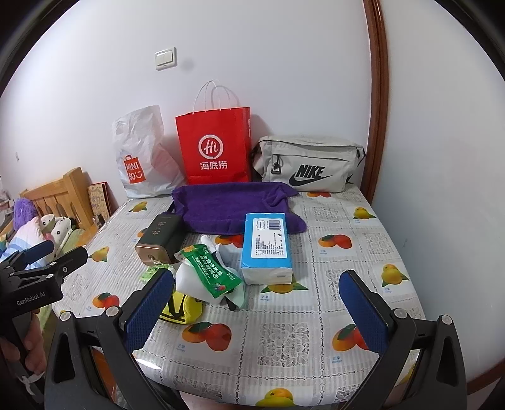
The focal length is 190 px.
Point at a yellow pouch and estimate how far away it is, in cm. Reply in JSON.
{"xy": [183, 309], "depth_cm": 28.9}
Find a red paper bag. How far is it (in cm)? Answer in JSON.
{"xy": [214, 138], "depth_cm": 57.6}
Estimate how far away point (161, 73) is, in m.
0.536
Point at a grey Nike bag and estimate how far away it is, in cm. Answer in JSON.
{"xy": [307, 162], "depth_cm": 58.8}
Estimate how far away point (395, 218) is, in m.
0.575
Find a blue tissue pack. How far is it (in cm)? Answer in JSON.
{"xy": [267, 264], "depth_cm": 32.5}
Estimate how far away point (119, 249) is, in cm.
42.9
